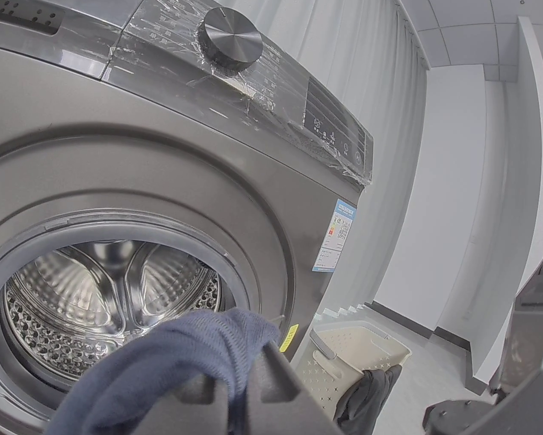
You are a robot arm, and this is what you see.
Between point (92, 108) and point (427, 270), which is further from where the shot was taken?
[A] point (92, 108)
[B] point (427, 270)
B
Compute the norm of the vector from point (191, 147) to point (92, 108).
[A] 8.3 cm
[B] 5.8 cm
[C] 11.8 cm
A
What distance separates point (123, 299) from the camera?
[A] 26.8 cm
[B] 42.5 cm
B
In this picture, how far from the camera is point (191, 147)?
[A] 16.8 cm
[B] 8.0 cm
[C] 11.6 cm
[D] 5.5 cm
A
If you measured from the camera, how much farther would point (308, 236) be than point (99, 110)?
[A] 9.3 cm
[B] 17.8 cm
B
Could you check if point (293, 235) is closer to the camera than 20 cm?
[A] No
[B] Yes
A
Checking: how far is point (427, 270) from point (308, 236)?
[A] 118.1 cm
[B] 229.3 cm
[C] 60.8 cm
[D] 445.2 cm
B
